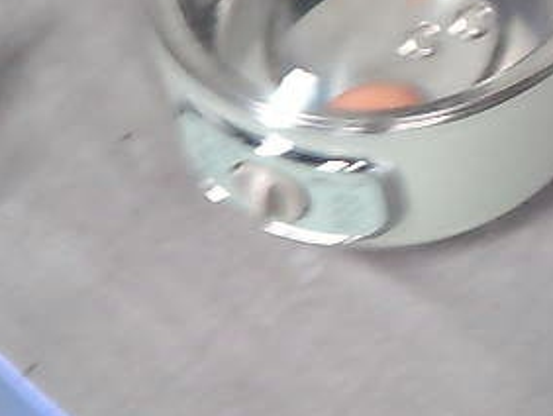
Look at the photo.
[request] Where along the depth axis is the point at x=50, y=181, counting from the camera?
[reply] 558 mm or so.
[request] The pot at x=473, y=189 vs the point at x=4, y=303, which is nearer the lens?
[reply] I'd say the pot at x=473, y=189.
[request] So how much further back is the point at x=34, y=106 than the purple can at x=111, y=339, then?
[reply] I can't see the purple can here.
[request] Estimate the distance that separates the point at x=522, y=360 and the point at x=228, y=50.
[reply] Close to 240 mm.
